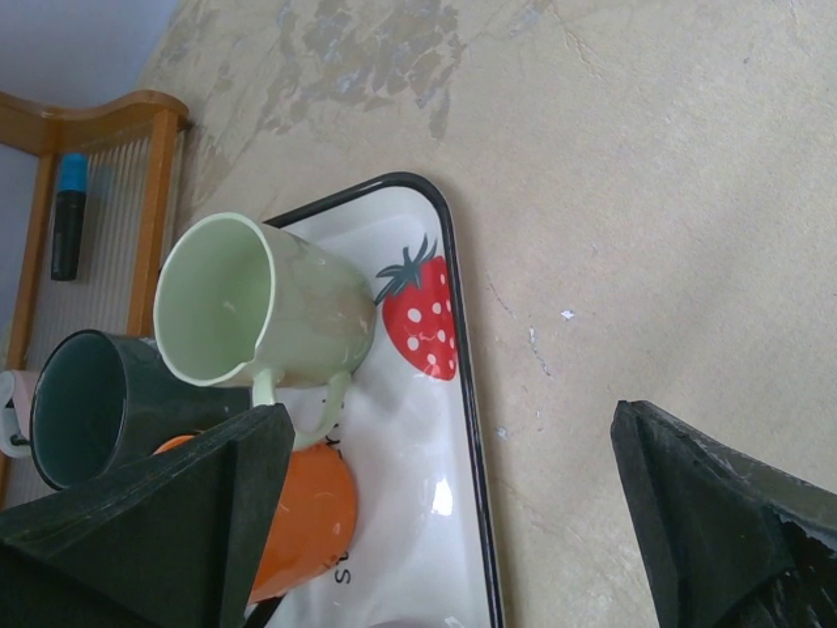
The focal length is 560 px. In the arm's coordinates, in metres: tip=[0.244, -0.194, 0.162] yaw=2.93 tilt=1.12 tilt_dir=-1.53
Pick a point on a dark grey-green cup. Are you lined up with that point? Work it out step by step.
Dark grey-green cup: at (92, 398)
Where the gripper would land, going straight down: (599, 432)
Offset right in the picture ~ -0.304 m
Offset up in the picture ~ 0.022 m
Picture right, in the arm's axes = (cos(yaw), sin(yaw)) = (cos(2.93), sin(2.93)) = (-0.978, 0.210)
Picture up, in the arm's axes = (-sin(yaw), cos(yaw)) = (-0.210, -0.978)
Move = offset right * picture right + offset up * picture up = -0.304 * (-0.978, 0.210) + 0.022 * (-0.210, -0.978) = (0.293, -0.085) m
Goal = tip + move = (0.244, -0.194) + (0.293, -0.085) = (0.537, -0.279) m
Distance to move = sqrt(0.293**2 + (-0.085)**2) = 0.305 m
Lined up (within 0.02 m)? 0.305 >= 0.02, so no
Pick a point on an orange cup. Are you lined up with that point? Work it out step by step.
Orange cup: at (310, 533)
Where the gripper would land, going straight down: (599, 432)
Offset right in the picture ~ -0.142 m
Offset up in the picture ~ -0.051 m
Picture right, in the arm's axes = (cos(yaw), sin(yaw)) = (cos(2.93), sin(2.93)) = (-0.978, 0.210)
Picture up, in the arm's axes = (-sin(yaw), cos(yaw)) = (-0.210, -0.978)
Move = offset right * picture right + offset up * picture up = -0.142 * (-0.978, 0.210) + (-0.051) * (-0.210, -0.978) = (0.150, 0.020) m
Goal = tip + move = (0.244, -0.194) + (0.150, 0.020) = (0.394, -0.174) m
Distance to move = sqrt(0.150**2 + 0.020**2) = 0.151 m
Lined up (within 0.02 m)? 0.151 >= 0.02, so no
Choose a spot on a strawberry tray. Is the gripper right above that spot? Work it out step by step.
Strawberry tray: at (411, 578)
Where the gripper would land, going straight down: (599, 432)
Offset right in the picture ~ -0.105 m
Offset up in the picture ~ -0.076 m
Picture right, in the arm's axes = (cos(yaw), sin(yaw)) = (cos(2.93), sin(2.93)) = (-0.978, 0.210)
Picture up, in the arm's axes = (-sin(yaw), cos(yaw)) = (-0.210, -0.978)
Move = offset right * picture right + offset up * picture up = -0.105 * (-0.978, 0.210) + (-0.076) * (-0.210, -0.978) = (0.119, 0.052) m
Goal = tip + move = (0.244, -0.194) + (0.119, 0.052) = (0.363, -0.142) m
Distance to move = sqrt(0.119**2 + 0.052**2) = 0.130 m
Lined up (within 0.02 m)? 0.130 >= 0.02, so no
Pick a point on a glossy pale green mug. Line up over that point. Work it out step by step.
Glossy pale green mug: at (288, 281)
Where the gripper would land, going straight down: (599, 432)
Offset right in the picture ~ -0.125 m
Offset up in the picture ~ 0.069 m
Picture right, in the arm's axes = (cos(yaw), sin(yaw)) = (cos(2.93), sin(2.93)) = (-0.978, 0.210)
Picture up, in the arm's axes = (-sin(yaw), cos(yaw)) = (-0.210, -0.978)
Move = offset right * picture right + offset up * picture up = -0.125 * (-0.978, 0.210) + 0.069 * (-0.210, -0.978) = (0.108, -0.094) m
Goal = tip + move = (0.244, -0.194) + (0.108, -0.094) = (0.352, -0.288) m
Distance to move = sqrt(0.108**2 + (-0.094)**2) = 0.143 m
Lined up already (within 0.02 m)? 0.143 >= 0.02, so no
